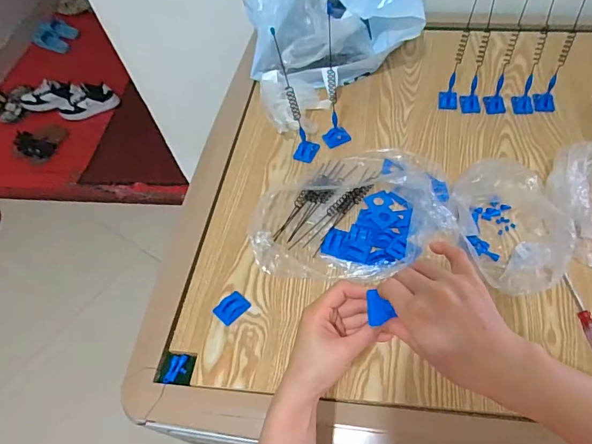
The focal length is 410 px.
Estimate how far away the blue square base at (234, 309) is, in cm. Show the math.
Opposite edges: (218, 320), (244, 296)
Real size ≈ 4.9 cm
Apparent size = √((244 − 218)² + (320 − 296)²) = 35 px
Depth = focal length × real size ÷ apparent size = 410 × 4.9 ÷ 35 = 57.4 cm
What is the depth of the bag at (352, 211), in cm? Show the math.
Opposite edges: (264, 271), (442, 180)
Real size ≈ 29.8 cm
Apparent size = √((442 − 264)² + (271 − 180)²) = 200 px
Depth = focal length × real size ÷ apparent size = 410 × 29.8 ÷ 200 = 61.1 cm
